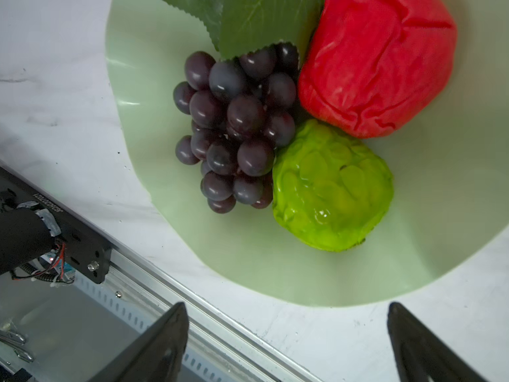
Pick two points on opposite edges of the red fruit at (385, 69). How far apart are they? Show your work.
True span ≈ 6.7 cm
Endpoints: (302, 69), (451, 69)
Apparent span = 451 − 302 = 149 px
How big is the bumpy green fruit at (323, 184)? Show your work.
True span ≈ 6.1 cm
Endpoints: (281, 150), (374, 226)
Apparent span = √((374 − 281)² + (226 − 150)²) = 120 px
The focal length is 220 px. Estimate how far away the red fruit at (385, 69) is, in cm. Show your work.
Distance from the camera = focal length × true span / apparent span = 220 × 6.7 / 149 = 9.9 cm
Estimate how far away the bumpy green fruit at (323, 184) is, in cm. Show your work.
Distance from the camera = focal length × true span / apparent span = 220 × 6.1 / 120 = 11.2 cm
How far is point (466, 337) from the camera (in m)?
0.186
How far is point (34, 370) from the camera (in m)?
0.474
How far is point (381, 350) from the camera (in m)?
0.214
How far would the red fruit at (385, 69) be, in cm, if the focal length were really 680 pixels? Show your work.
Distance from the camera = focal length × true span / apparent span = 680 × 6.7 / 149 = 30.6 cm
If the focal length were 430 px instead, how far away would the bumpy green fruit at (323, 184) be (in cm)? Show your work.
Distance from the camera = focal length × true span / apparent span = 430 × 6.1 / 120 = 21.9 cm
